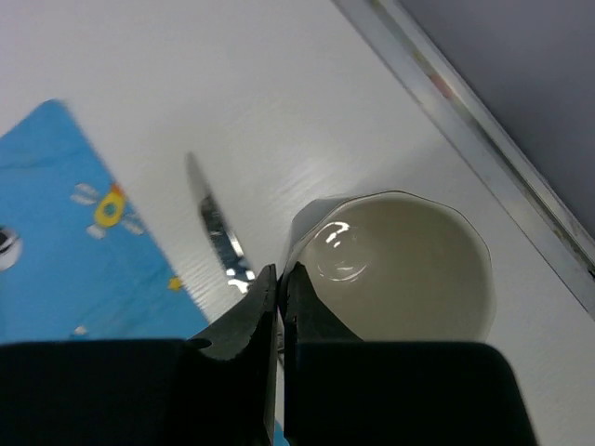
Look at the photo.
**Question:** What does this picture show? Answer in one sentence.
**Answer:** It shows my black gripper fingers at a pale cup on a white surface, with a knife and a patterned blue cloth nearby.

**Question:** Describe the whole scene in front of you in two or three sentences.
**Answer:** I am looking down at a white surface where a pale, shiny cup sits by the tips of my black gripper. To the left of the cup lie a knife and a bright blue cloth with a colourful pattern. A metallic strip runs along the edge of the surface at the upper right, with a grey area beyond it.

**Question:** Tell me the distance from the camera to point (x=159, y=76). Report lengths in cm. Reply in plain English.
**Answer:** Roughly 30.0 centimetres.

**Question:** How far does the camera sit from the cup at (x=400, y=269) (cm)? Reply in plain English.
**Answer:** About 19.0 centimetres from the camera.

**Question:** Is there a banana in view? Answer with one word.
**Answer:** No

